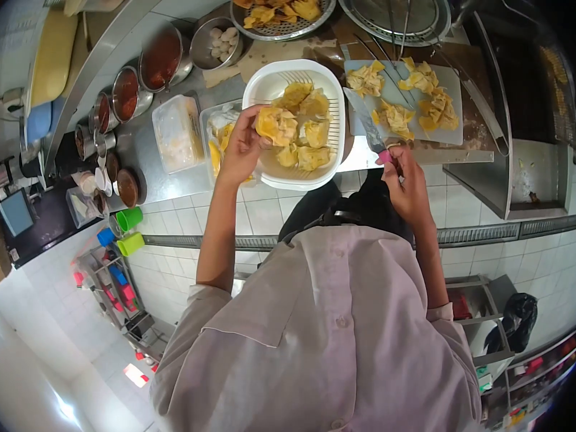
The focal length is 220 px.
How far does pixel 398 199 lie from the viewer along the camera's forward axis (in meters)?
0.341

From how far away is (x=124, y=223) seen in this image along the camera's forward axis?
6.448ft

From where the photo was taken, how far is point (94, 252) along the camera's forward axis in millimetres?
2656

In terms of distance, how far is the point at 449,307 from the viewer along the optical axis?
32.3 centimetres

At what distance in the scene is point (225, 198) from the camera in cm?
39.9

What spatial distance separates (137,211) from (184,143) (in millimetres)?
2261

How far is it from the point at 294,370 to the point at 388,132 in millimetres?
497

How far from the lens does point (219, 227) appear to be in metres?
0.404

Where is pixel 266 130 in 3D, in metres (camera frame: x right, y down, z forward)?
(-0.032, -0.135, 0.332)

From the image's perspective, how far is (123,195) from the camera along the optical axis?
905 millimetres

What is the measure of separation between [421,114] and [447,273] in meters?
0.997

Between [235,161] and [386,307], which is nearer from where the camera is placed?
[386,307]

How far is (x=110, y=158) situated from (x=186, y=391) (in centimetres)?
123.4

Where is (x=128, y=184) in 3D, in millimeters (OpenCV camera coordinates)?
(-777, -156, 866)

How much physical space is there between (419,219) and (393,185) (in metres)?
0.074

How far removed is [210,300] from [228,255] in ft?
0.379

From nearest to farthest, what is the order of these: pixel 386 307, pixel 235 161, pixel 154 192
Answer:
1. pixel 386 307
2. pixel 235 161
3. pixel 154 192

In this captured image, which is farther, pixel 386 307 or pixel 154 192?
pixel 154 192

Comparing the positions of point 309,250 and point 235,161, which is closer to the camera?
point 309,250

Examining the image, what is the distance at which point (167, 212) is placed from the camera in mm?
2085

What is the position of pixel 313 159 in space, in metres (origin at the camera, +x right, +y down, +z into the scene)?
(0.060, -0.129, 0.499)

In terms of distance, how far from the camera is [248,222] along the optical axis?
5.718 feet

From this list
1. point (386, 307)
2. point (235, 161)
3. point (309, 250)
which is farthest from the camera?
point (235, 161)
